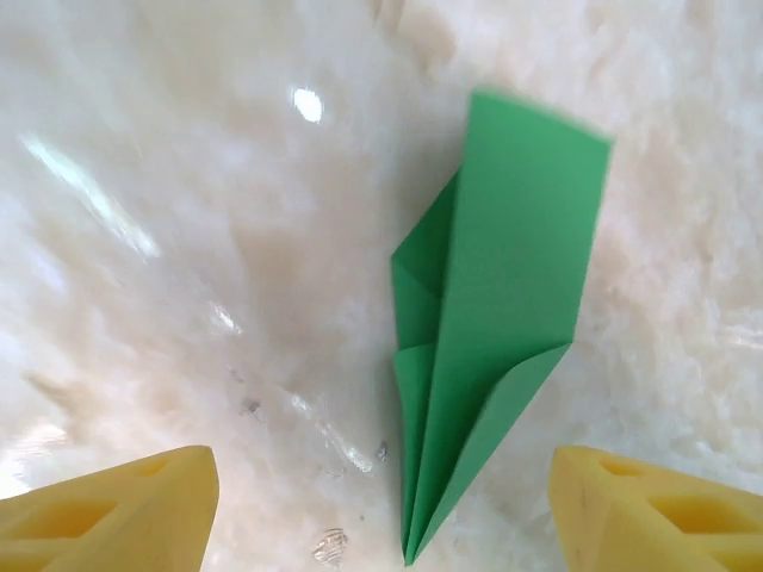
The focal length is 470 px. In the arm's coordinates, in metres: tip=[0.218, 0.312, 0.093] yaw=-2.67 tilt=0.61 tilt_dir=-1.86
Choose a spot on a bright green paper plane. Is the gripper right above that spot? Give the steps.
Bright green paper plane: at (489, 273)
Spot straight below the gripper: (276, 379)
Error right in the picture ≈ 0.081 m
Error up in the picture ≈ 0.040 m
Picture right, in the arm's axes = (cos(yaw), sin(yaw)) = (cos(-2.67), sin(-2.67)) = (-0.891, -0.454)
Picture up, in the arm's axes = (-sin(yaw), cos(yaw)) = (0.454, -0.891)
Move = error right * picture right + error up * picture up = 0.081 * (-0.891, -0.454) + 0.040 * (0.454, -0.891) = (-0.054, -0.072) m
New position = tip + move = (0.218, 0.312) + (-0.054, -0.072) = (0.164, 0.240) m
Length of the move = sqrt((-0.054)^2 + (-0.072)^2) = 0.090 m
Lined up (within 0.02 m)? 0.090 >= 0.02, so no
